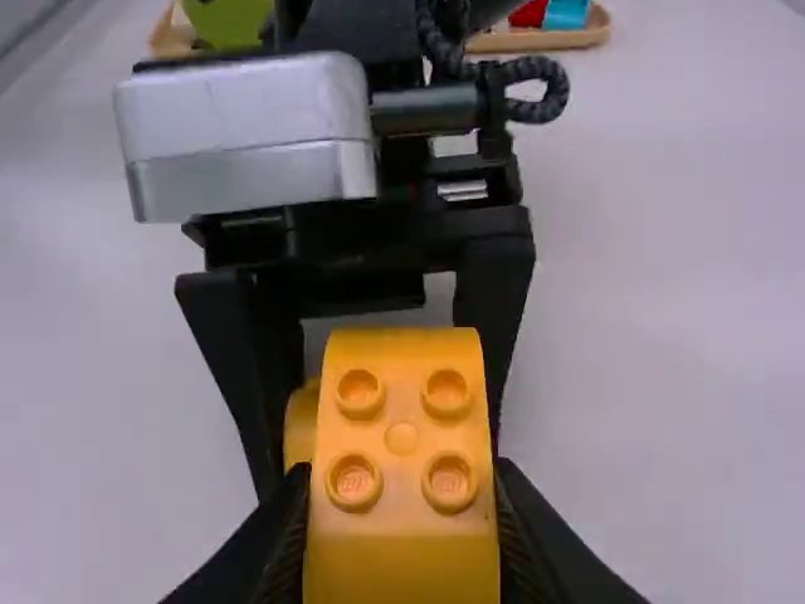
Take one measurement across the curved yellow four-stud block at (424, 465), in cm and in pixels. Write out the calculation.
True span: about 3.1 cm
Endpoints: (311, 472), (492, 462)
Span in pixels = sqrt((492 - 311)^2 + (472 - 462)^2) = 181 px
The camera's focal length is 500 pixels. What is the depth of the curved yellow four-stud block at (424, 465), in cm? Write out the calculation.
Depth = focal length * true span / span in pixels = 500 * 3.1 / 181 = 8.6 cm
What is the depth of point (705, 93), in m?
0.352
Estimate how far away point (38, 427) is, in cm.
18.6
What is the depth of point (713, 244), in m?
0.247
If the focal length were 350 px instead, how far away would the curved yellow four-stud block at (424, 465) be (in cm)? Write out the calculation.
Depth = focal length * true span / span in pixels = 350 * 3.1 / 181 = 6.0 cm
